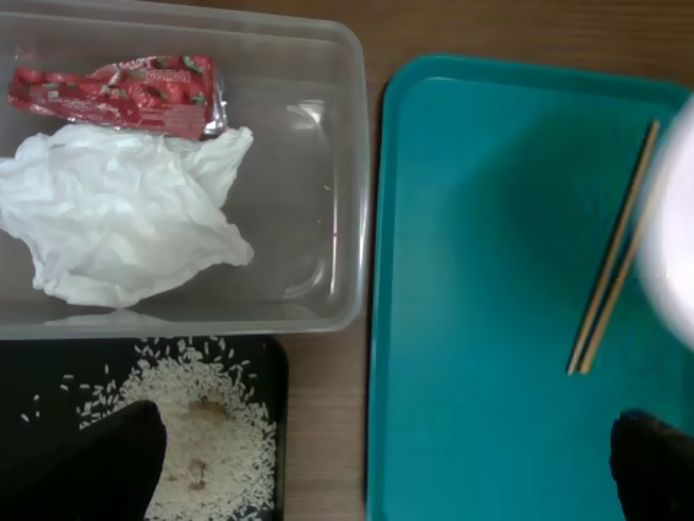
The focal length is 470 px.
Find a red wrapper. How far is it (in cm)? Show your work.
Position in the image: (122, 89)
Edges: (7, 96), (219, 96)
Span in the image = 219 − 7 = 212 px
True span ≈ 13.3 cm
Depth = focal length × true span / span in the image = 470 × 13.3 / 212 = 29.5 cm
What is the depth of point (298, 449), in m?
0.371
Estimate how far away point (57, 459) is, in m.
0.068
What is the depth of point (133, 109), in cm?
32.0
